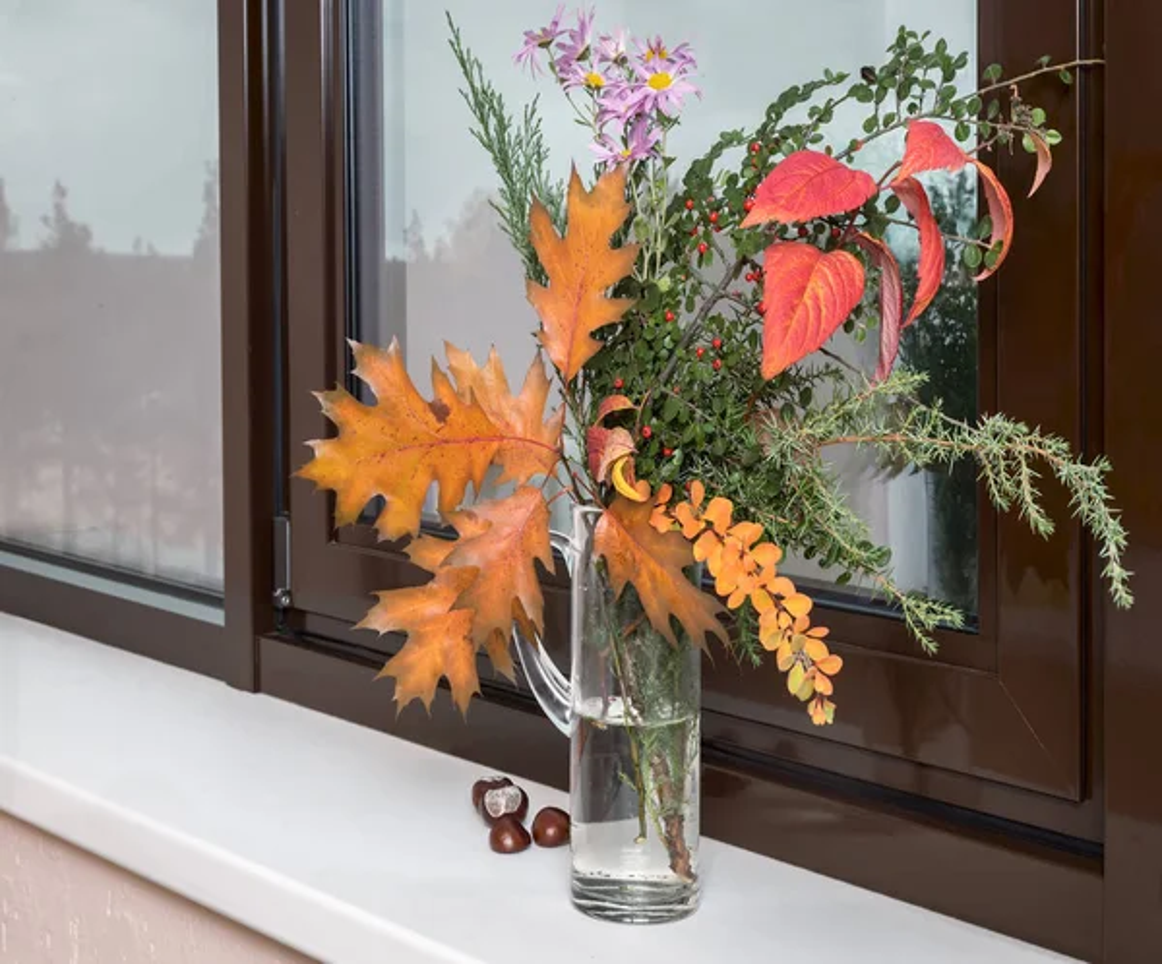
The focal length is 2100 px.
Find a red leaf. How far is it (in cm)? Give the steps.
Pixel: (886, 301)
Opposite edges: (878, 239), (889, 374)
Span in pixels = sqrt((889 - 878)**2 + (374 - 239)**2) = 135 px
Physical span ~ 7.5 cm
Depth = focal length * physical span / span in pixels = 2100 * 7.5 / 135 = 116.7 cm
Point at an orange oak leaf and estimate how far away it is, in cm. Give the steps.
Pixel: (409, 444)
Opposite edges: (308, 444), (552, 446)
Span in pixels = sqrt((552 - 308)**2 + (446 - 444)**2) = 244 px
Physical span ~ 14.1 cm
Depth = focal length * physical span / span in pixels = 2100 * 14.1 / 244 = 121.4 cm
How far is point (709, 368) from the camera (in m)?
1.201
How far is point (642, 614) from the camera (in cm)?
122.6
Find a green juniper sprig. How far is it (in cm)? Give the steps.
Pixel: (510, 155)
Opposite edges: (450, 14), (545, 279)
Span in pixels = sqrt((545 - 450)**2 + (279 - 14)**2) = 282 px
Physical span ~ 17.1 cm
Depth = focal length * physical span / span in pixels = 2100 * 17.1 / 282 = 127.3 cm
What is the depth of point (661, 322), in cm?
122.2
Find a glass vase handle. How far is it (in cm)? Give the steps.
Pixel: (543, 662)
Opposite edges: (552, 723), (554, 533)
Span in pixels = sqrt((554 - 552)**2 + (723 - 533)**2) = 190 px
Physical span ~ 12.0 cm
Depth = focal length * physical span / span in pixels = 2100 * 12.0 / 190 = 132.6 cm
